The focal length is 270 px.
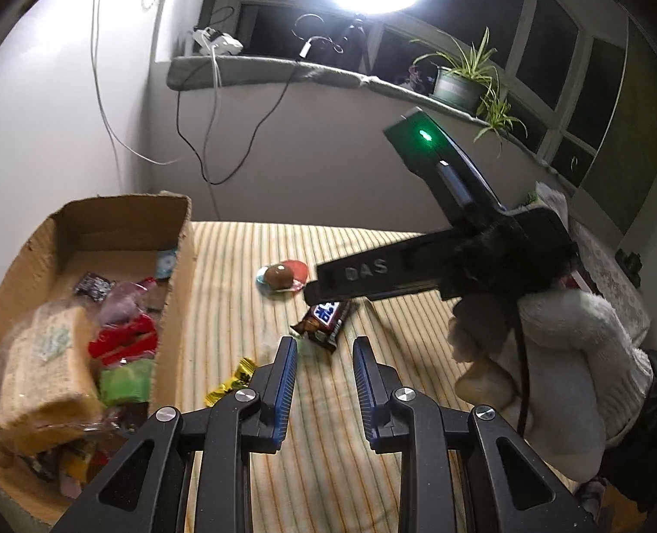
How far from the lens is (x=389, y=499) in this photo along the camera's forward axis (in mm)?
119

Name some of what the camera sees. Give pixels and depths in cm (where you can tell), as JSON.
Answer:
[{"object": "bagged bread loaf", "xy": [40, 369]}, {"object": "potted plant", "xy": [455, 84], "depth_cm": 53.4}, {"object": "white fluffy sleeve", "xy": [588, 322]}, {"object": "yellow candy", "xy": [232, 380], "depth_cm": 16.0}, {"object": "cardboard box", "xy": [182, 249], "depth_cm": 16.4}]

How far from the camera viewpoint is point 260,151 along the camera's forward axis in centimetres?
54.3

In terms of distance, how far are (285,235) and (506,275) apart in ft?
0.78

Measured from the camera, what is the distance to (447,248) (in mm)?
97

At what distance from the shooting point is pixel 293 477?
123mm

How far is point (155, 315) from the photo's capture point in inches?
6.90

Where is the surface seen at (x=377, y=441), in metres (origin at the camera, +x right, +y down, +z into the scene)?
(0.014, 0.050, 0.063)

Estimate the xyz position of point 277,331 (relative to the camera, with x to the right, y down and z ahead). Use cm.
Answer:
(-4.1, 5.1, 20.3)

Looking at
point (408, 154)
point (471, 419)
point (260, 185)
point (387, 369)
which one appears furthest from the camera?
point (260, 185)

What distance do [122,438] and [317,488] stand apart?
0.12m

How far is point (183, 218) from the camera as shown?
212mm

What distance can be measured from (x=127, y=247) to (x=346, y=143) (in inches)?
19.96

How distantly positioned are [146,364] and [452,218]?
16.3 centimetres

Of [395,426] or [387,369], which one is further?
[387,369]

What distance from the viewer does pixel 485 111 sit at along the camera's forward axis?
48.8cm

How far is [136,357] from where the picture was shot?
0.12 metres

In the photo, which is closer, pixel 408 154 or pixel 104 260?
pixel 408 154
